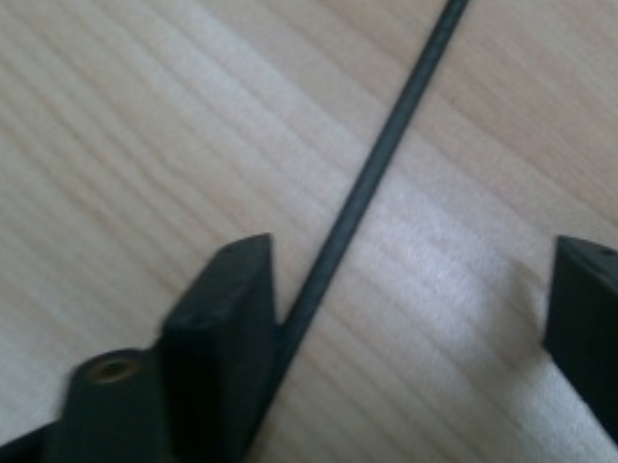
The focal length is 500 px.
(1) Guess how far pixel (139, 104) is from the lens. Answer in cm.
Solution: 12.3 cm.
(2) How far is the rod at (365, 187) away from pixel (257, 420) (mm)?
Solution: 55 mm.
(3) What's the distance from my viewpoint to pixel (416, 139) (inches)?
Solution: 4.6 in.
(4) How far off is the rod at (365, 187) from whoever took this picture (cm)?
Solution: 11.4 cm.
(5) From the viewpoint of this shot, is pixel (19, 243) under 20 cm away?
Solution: Yep.
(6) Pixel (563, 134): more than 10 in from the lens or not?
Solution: Nope.
